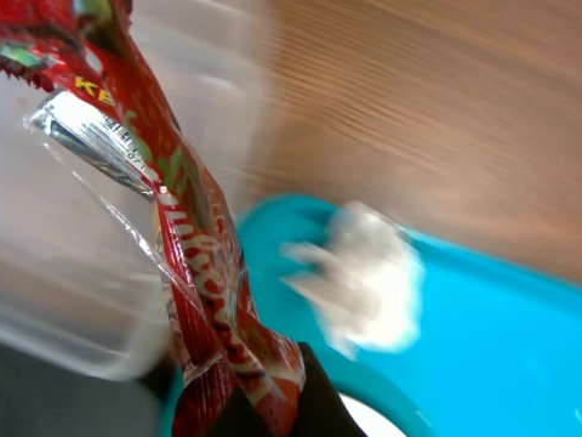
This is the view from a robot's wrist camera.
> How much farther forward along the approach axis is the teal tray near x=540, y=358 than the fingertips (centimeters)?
12.1
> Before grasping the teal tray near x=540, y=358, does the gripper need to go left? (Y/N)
N
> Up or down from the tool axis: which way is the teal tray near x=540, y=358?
down
